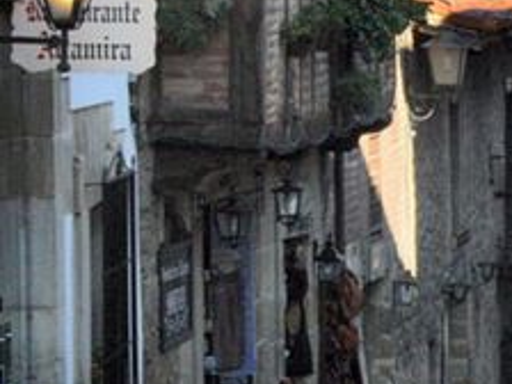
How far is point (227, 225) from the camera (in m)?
21.516
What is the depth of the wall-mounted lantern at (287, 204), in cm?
2278.1
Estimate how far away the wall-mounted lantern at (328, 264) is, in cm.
2475.0
